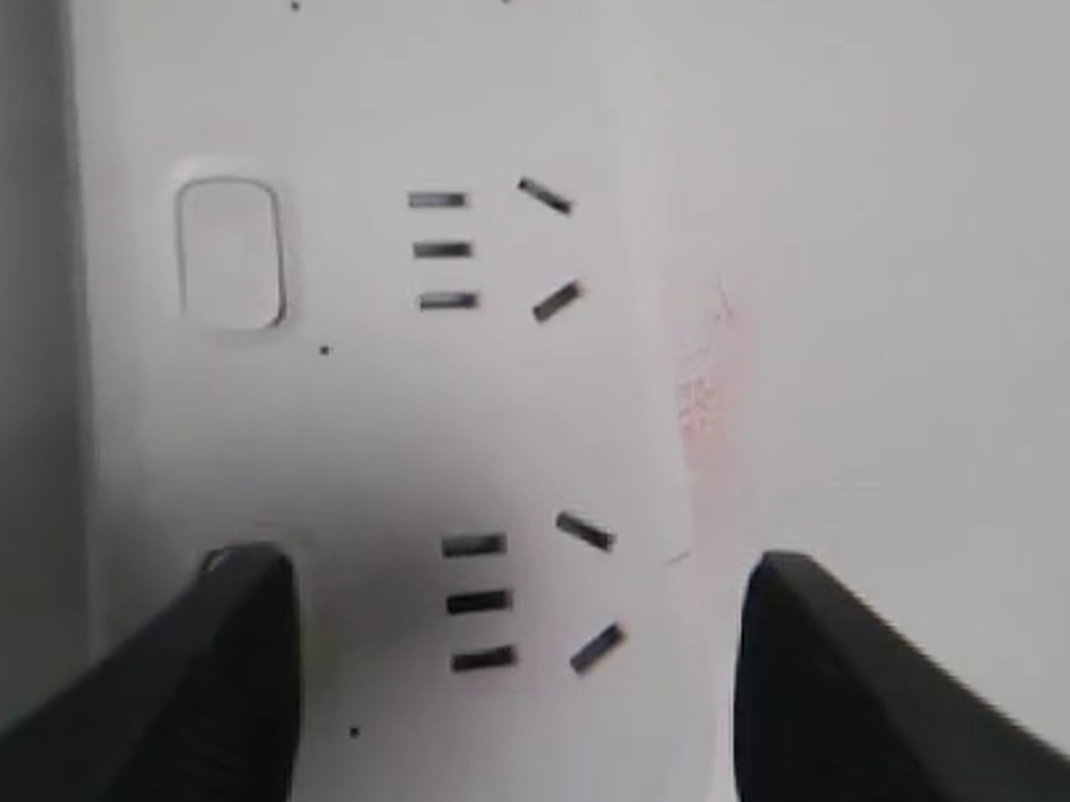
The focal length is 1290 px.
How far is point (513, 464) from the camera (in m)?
0.158
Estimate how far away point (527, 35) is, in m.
0.170
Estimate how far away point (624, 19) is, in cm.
21.2
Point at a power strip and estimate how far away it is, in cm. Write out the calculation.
Pixel: (377, 361)
Opposite edges: (90, 381), (647, 319)
Apparent size = sqrt((647 - 90)^2 + (381 - 319)^2) = 560 px
Physical size: about 7.0 cm
Depth = focal length * physical size / apparent size = 1290 * 7.0 / 560 = 16.1 cm
